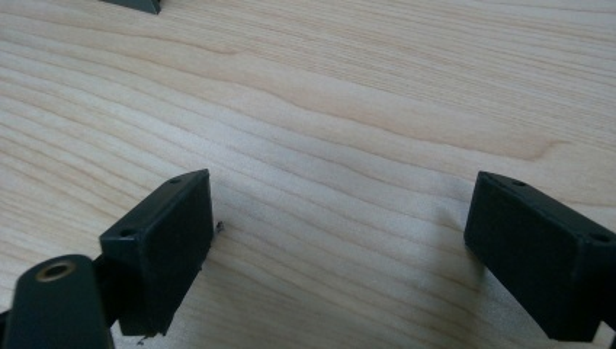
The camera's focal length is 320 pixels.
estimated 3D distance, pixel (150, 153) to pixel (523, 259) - 119 millimeters.
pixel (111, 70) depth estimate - 134 millimeters.
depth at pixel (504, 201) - 76 millimeters.
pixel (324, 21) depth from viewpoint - 148 millimeters.
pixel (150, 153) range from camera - 116 millimeters.
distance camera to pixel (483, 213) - 83 millimeters.
